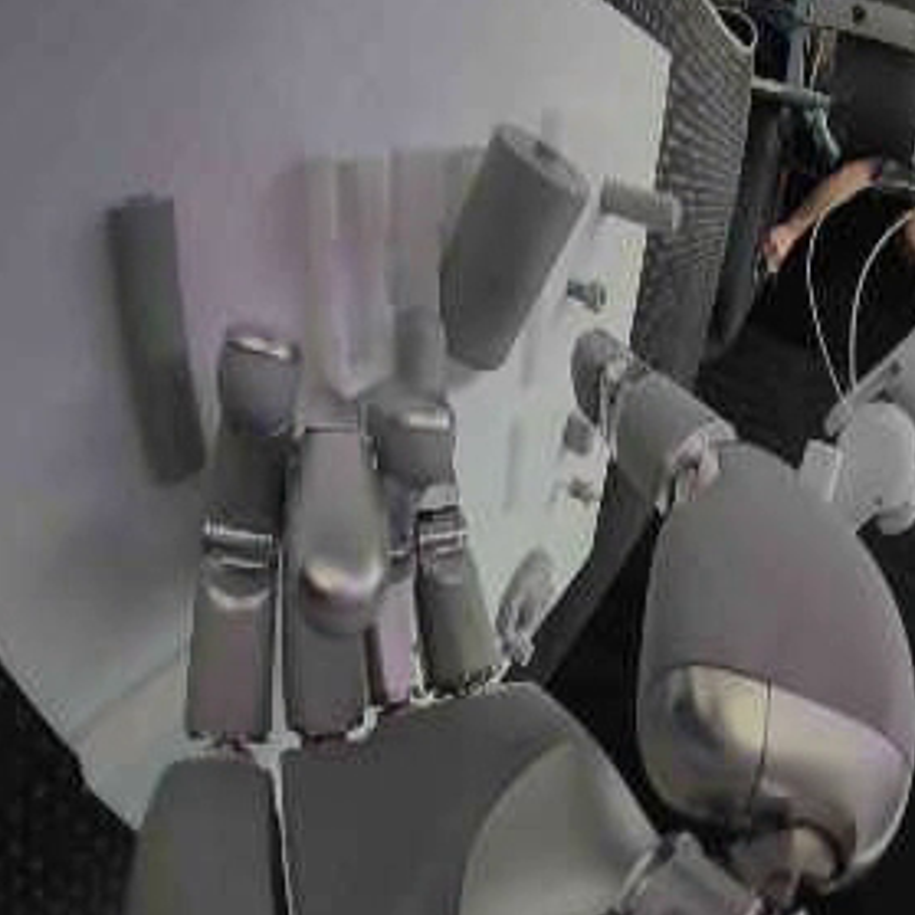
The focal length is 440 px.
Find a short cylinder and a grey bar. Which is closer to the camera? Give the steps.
Short cylinder: pixel (513, 241), depth ≈ 12.9 cm
Grey bar: pixel (149, 336), depth ≈ 8.2 cm
Comparison: 8.2 < 12.9
Closer to the camera: grey bar
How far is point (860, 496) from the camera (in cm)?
29.4
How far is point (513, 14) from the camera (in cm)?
14.1
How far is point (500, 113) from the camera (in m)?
0.153
